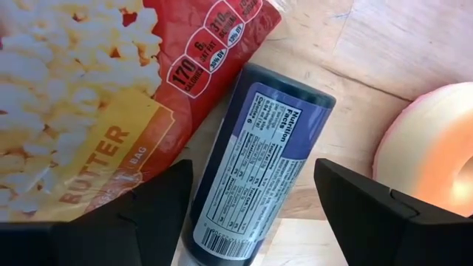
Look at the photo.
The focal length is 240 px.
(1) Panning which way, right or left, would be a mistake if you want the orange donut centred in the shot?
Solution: Left.
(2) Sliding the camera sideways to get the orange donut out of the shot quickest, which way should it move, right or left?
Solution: Left.
